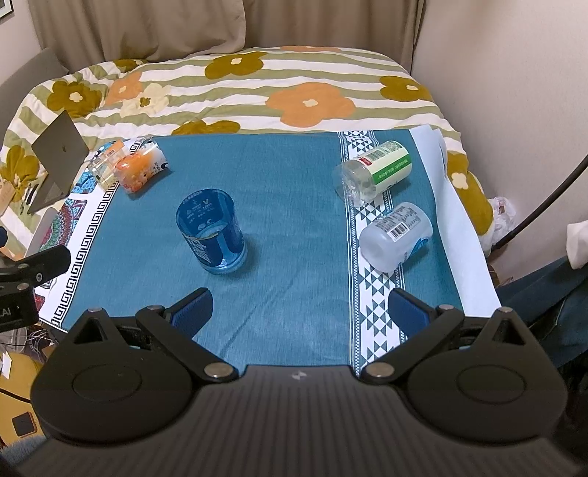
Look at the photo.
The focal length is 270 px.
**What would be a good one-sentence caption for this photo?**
A black two-fingered gripper faces a cloth-covered surface with several cups on it, beside a flowered bed cover.

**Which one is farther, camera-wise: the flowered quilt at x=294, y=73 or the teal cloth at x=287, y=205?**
The flowered quilt.

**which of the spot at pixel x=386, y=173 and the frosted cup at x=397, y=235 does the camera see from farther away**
The spot at pixel x=386, y=173.

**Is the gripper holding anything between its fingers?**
No, it's empty.

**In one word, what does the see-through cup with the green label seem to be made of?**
Plastic

